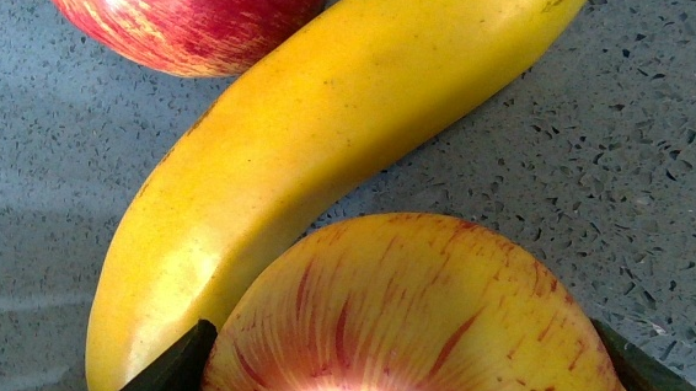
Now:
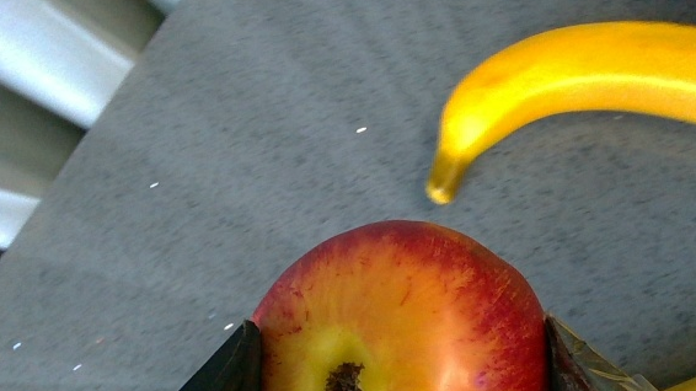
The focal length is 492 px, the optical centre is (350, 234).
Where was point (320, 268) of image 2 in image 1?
moved
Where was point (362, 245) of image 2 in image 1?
moved
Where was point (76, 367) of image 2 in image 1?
out of view
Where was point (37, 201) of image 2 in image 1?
out of view
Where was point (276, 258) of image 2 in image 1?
out of view
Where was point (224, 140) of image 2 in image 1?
out of view
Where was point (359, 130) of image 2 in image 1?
out of view
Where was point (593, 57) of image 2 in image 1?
out of view
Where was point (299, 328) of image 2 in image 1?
moved
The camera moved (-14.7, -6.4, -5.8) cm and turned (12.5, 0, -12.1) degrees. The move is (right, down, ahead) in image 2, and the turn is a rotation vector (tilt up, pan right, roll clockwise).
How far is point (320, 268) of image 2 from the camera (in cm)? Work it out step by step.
Same point in image 1: it moved, so can't triangulate
Estimated depth ≈ 9.8 cm
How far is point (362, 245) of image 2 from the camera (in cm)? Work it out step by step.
Same point in image 1: it moved, so can't triangulate
Estimated depth ≈ 9.7 cm
